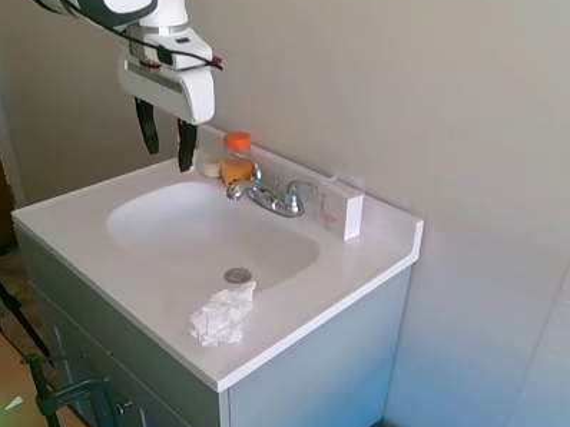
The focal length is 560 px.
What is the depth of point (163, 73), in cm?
82.7
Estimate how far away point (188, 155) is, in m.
0.90
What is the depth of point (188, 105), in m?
0.81
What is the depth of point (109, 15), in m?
0.70
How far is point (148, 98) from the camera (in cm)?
87.6
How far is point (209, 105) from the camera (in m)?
0.82
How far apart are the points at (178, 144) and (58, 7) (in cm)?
24.0
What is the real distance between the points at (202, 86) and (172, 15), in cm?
10.1
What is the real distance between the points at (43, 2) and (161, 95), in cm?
19.0
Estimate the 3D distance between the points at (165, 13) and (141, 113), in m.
0.19
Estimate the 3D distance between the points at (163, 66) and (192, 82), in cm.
5.0
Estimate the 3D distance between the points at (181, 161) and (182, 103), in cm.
10.3
